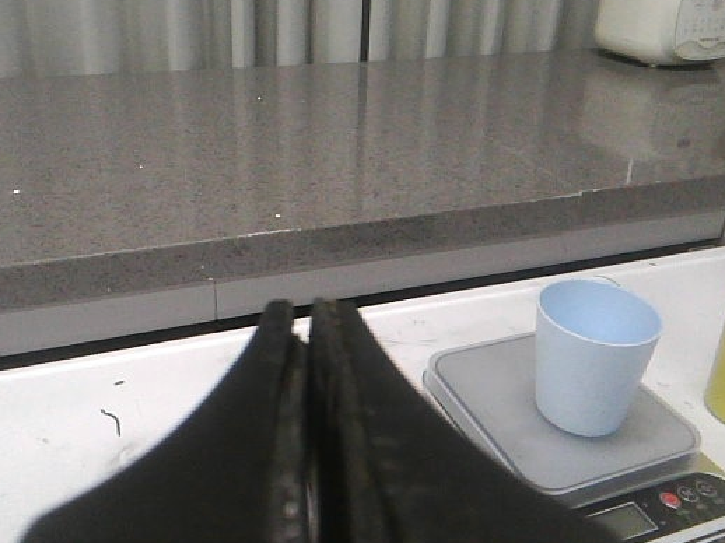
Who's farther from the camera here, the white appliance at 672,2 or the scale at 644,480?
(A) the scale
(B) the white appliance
B
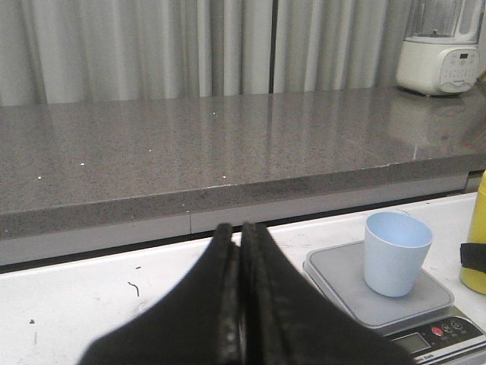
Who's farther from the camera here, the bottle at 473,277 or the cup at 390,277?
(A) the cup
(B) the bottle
B
